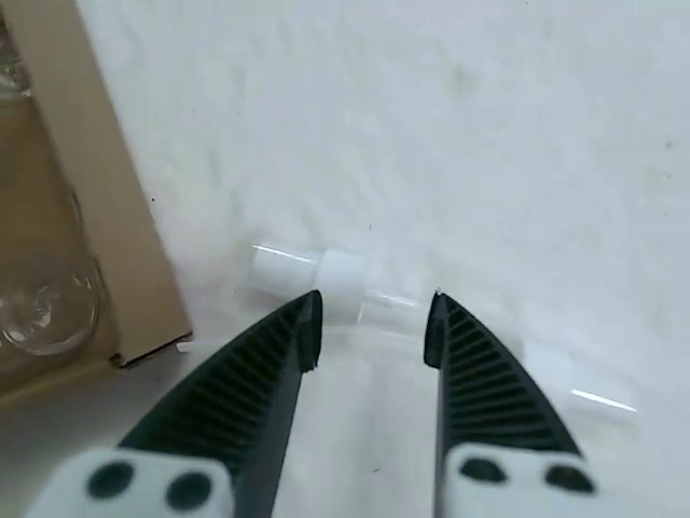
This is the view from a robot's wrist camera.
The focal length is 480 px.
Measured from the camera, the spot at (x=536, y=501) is 71 millimeters away.
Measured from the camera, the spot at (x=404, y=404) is 181 millimeters away.
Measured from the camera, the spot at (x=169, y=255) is 188 millimeters away.
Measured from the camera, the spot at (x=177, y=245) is 188 millimeters away.
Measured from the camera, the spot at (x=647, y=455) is 176 millimeters away.
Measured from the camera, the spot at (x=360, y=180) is 183 millimeters away.
